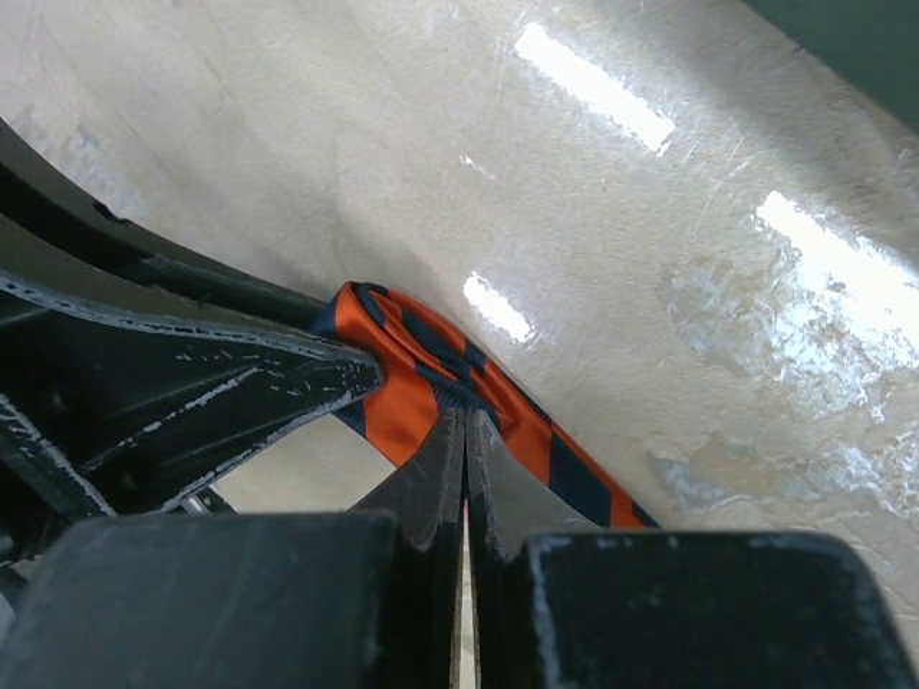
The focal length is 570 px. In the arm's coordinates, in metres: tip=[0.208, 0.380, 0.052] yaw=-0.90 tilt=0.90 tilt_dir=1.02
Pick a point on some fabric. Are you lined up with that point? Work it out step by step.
Fabric: pixel (438, 372)
Going straight down, the gripper lands at: (507, 405)
Offset right in the picture ≈ -0.017 m
Offset up in the picture ≈ 0.011 m
Picture right, in the arm's axes = (cos(yaw), sin(yaw)) = (cos(-0.90), sin(-0.90)) = (0.622, -0.783)
Picture up, in the arm's axes = (-sin(yaw), cos(yaw)) = (0.783, 0.622)
Move = offset right × picture right + offset up × picture up = -0.017 × (0.622, -0.783) + 0.011 × (0.783, 0.622) = (-0.002, 0.020) m
Goal = tip + move = (0.208, 0.380) + (-0.002, 0.020) = (0.206, 0.400) m
Length of the move = √((-0.002)² + 0.020²) = 0.02010 m
Lined up (within 0.02 m)? 0.02010 ≥ 0.02, so no
